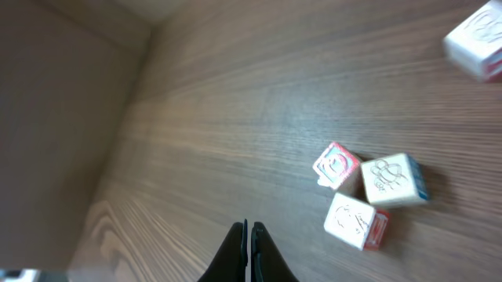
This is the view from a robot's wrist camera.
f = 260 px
> Estimate the width of the red-faced cube at <337, 165>: is it above 0.08 m?
no
> Is the width of the pale wooden cube at <394, 186> small enough for fingers that open to 0.02 m?
no
> i want the red-faced cube at <337, 165> where the pale wooden cube at <394, 186> is. how far left/right, up/down and forward/back in camera terms?
right 0.026 m; down 0.011 m; back 0.034 m
